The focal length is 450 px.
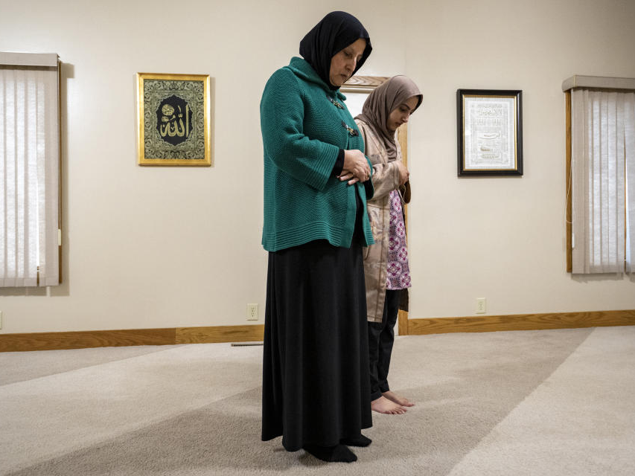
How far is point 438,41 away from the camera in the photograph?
339 centimetres

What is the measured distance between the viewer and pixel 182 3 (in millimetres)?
3172

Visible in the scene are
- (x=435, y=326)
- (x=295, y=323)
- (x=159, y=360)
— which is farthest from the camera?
(x=435, y=326)

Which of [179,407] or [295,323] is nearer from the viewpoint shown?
[295,323]

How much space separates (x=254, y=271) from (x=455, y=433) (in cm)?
193

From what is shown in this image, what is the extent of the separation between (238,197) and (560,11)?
2.91m

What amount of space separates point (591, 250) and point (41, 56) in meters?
4.16

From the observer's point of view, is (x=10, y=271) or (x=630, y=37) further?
(x=630, y=37)

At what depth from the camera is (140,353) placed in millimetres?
2915

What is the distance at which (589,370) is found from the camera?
2.41 meters

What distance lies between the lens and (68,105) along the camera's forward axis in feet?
10.2

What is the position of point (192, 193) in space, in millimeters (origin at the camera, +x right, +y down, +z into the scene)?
(-873, -315, 3197)

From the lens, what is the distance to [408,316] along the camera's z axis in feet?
11.0

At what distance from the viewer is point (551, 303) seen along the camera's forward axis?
11.5 feet

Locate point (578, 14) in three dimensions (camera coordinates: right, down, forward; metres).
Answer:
(2.06, -1.77, 3.54)

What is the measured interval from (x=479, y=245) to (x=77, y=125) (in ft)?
9.83

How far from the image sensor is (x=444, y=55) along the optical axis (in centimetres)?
339

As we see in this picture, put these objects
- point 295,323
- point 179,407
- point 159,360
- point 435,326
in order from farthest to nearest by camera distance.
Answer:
1. point 435,326
2. point 159,360
3. point 179,407
4. point 295,323

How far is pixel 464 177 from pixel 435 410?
2.06 m

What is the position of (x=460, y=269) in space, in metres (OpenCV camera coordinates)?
(1.09, 0.24, 3.42)

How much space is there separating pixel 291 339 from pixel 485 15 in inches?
126

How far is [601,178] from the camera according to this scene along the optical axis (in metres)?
3.49

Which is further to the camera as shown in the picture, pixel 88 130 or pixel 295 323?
pixel 88 130
